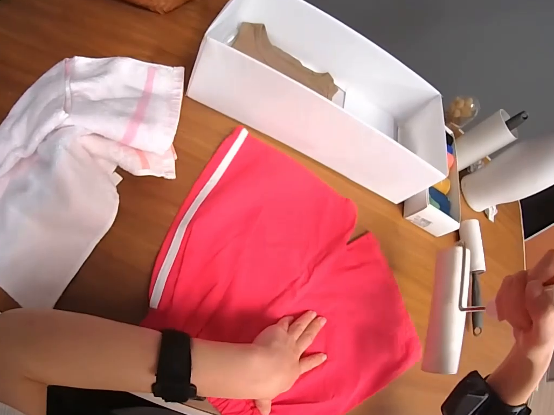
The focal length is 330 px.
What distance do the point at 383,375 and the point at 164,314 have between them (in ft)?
0.977

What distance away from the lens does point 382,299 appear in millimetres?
434

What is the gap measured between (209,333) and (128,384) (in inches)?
4.98

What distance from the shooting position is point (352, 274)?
0.424m

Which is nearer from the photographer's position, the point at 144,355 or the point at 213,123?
the point at 144,355

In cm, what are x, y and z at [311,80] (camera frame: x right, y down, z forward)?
(5.7, -21.1, 52.0)

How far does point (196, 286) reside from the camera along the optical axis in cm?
33.3

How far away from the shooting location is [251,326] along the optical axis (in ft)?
1.126

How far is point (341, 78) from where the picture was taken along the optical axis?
1.830 ft

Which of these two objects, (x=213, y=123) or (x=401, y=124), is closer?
(x=213, y=123)

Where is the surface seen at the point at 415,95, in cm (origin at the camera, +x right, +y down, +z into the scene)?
(25.1, -20.6, 54.0)

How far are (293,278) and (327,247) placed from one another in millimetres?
67

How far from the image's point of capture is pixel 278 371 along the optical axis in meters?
0.251

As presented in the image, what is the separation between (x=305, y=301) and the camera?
38.4cm

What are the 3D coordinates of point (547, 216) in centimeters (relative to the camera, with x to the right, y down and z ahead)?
(84.9, 1.7, 78.2)

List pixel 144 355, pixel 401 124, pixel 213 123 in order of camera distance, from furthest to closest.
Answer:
pixel 401 124 > pixel 213 123 > pixel 144 355

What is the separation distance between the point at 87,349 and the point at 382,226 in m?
0.424

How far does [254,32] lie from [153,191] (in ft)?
1.066

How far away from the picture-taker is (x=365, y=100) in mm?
579

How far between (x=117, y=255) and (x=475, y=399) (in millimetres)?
385

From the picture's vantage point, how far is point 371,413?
0.372m

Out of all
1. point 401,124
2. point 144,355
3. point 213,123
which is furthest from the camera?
point 401,124
